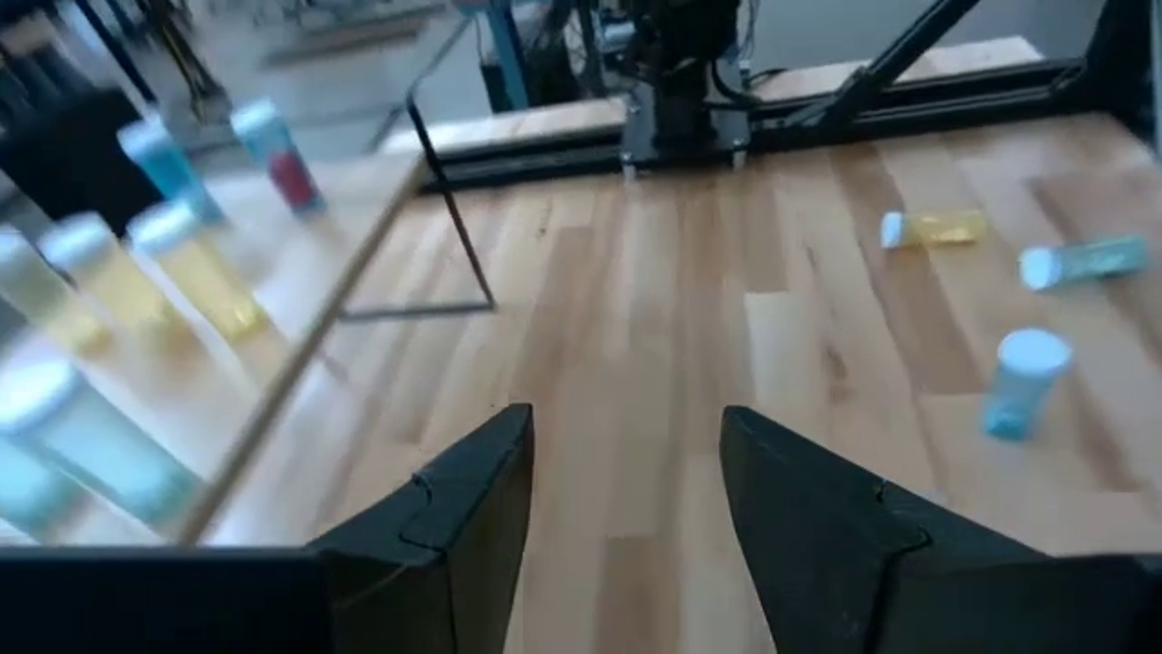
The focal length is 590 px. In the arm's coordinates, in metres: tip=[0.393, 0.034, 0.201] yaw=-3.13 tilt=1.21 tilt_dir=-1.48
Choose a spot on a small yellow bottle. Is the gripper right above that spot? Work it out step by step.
Small yellow bottle: pixel (926, 227)
Where the gripper would land: below the image
Offset right in the image ≈ 0.206 m
Offset up in the image ≈ 0.304 m
Image right, in the arm's axes = (cos(yaw), sin(yaw)) = (cos(-3.13), sin(-3.13)) = (-1.000, -0.012)
Image up, in the arm's axes = (-sin(yaw), cos(yaw)) = (0.012, -1.000)
Move = offset right × image right + offset up × image up = 0.206 × (-1.000, -0.012) + 0.304 × (0.012, -1.000) = (-0.202, -0.306) m
Target = tip + move = (0.393, 0.034) + (-0.202, -0.306) = (0.191, -0.272) m
Distance to move = √((-0.202)² + (-0.306)²) = 0.367 m
Lined up (within 0.02 m)? 0.367 ≥ 0.02, so no
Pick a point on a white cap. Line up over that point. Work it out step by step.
White cap: pixel (1035, 353)
Where the gripper would land: below the image
Offset right in the image ≈ 0.178 m
Offset up in the image ≈ 0.132 m
Image right, in the arm's axes = (cos(yaw), sin(yaw)) = (cos(-3.13), sin(-3.13)) = (-1.000, -0.012)
Image up, in the arm's axes = (-sin(yaw), cos(yaw)) = (0.012, -1.000)
Move = offset right × image right + offset up × image up = 0.178 × (-1.000, -0.012) + 0.132 × (0.012, -1.000) = (-0.176, -0.134) m
Target = tip + move = (0.393, 0.034) + (-0.176, -0.134) = (0.217, -0.100) m
Distance to move = √((-0.176)² + (-0.134)²) = 0.221 m
Already lined up (within 0.02 m)? 0.221 ≥ 0.02, so no
